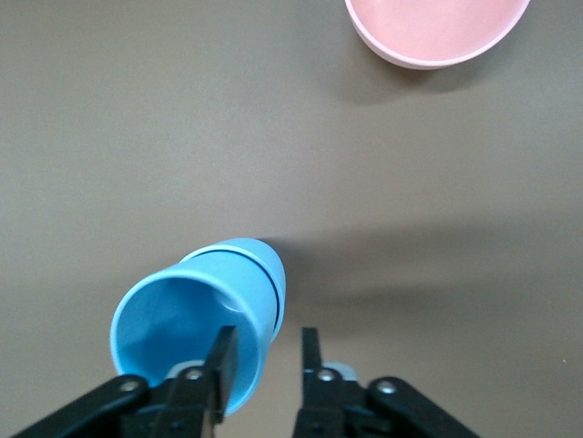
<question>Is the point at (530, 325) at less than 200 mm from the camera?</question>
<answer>no</answer>
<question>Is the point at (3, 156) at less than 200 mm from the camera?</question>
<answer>no</answer>
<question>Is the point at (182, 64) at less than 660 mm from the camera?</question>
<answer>yes</answer>
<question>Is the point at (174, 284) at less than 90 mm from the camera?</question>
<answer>no</answer>
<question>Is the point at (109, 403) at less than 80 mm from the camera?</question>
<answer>no</answer>
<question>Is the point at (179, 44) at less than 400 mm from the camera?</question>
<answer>yes</answer>
